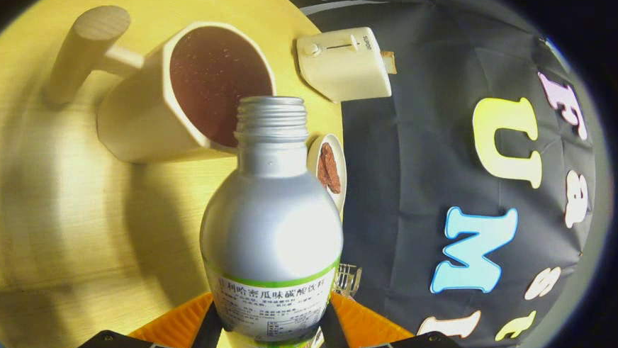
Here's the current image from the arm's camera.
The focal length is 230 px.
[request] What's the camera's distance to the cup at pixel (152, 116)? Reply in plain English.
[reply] The depth of the cup at pixel (152, 116) is 8.2 centimetres.
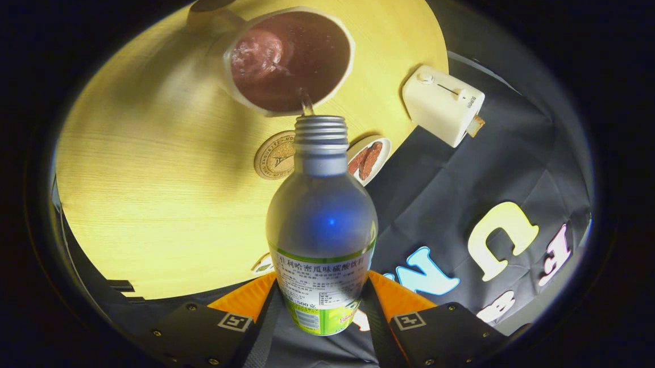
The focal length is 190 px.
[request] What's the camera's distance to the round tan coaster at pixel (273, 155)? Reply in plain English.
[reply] The depth of the round tan coaster at pixel (273, 155) is 25.5 centimetres.
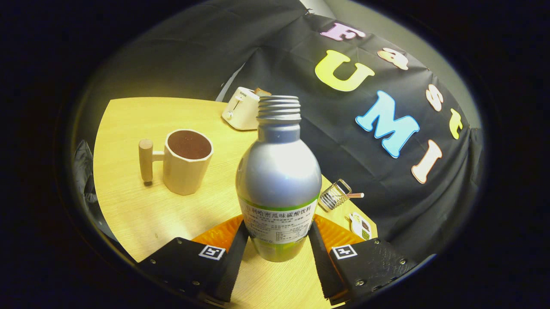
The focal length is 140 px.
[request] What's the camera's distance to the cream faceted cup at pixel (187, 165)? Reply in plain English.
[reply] The depth of the cream faceted cup at pixel (187, 165) is 16.5 centimetres.
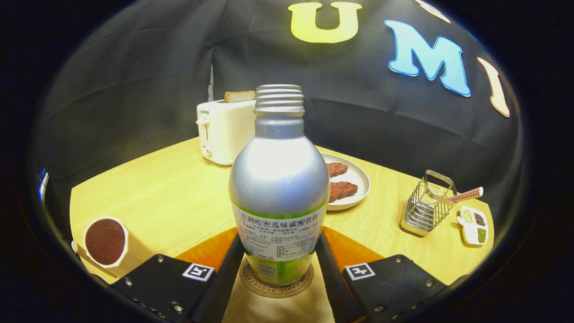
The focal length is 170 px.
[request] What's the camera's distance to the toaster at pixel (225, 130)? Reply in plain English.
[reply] The depth of the toaster at pixel (225, 130) is 36.6 centimetres.
